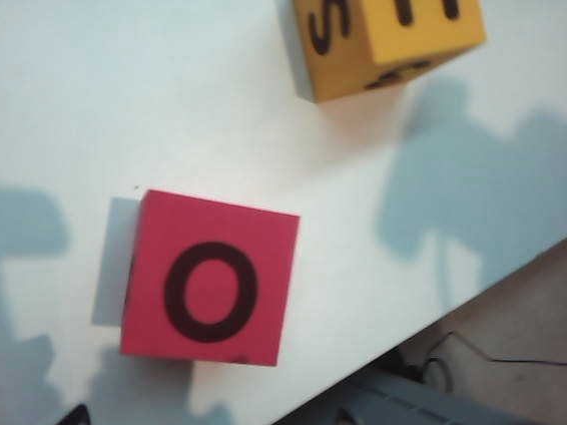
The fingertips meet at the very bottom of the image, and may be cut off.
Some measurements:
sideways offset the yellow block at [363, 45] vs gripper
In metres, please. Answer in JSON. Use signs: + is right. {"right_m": 0.047}
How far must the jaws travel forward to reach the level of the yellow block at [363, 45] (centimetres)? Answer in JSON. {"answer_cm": 11.2}
